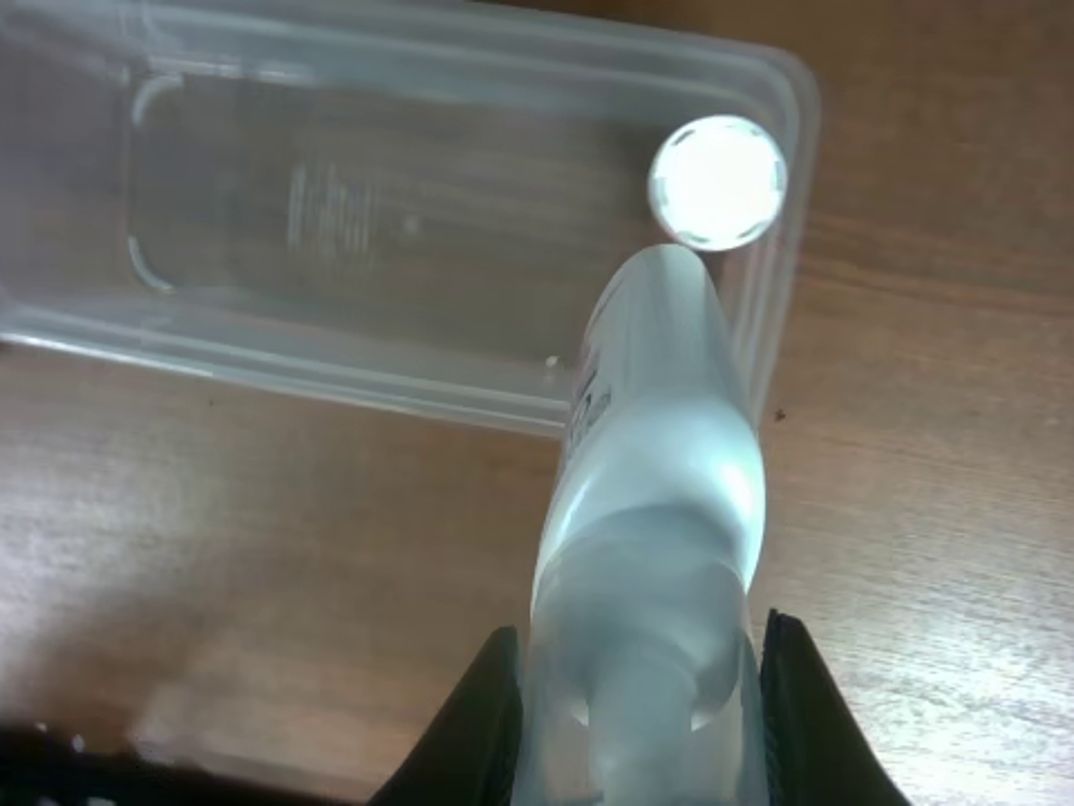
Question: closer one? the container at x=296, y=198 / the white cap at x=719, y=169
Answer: the white cap

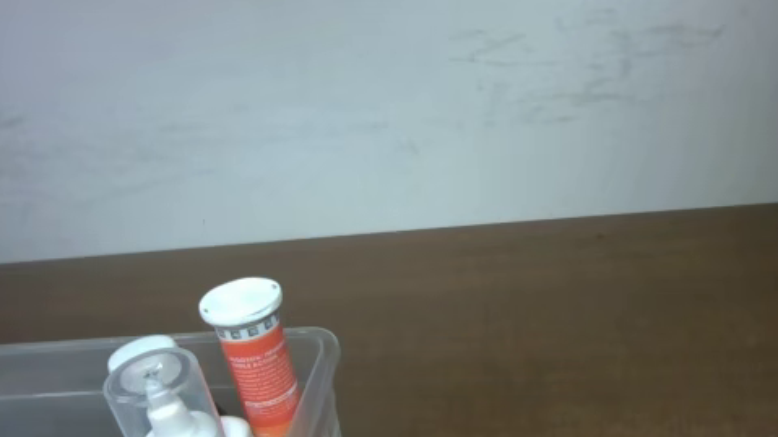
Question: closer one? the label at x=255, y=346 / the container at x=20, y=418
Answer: the label

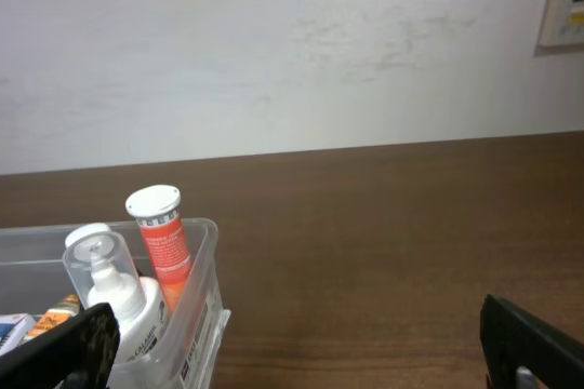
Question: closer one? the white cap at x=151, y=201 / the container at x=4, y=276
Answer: the white cap

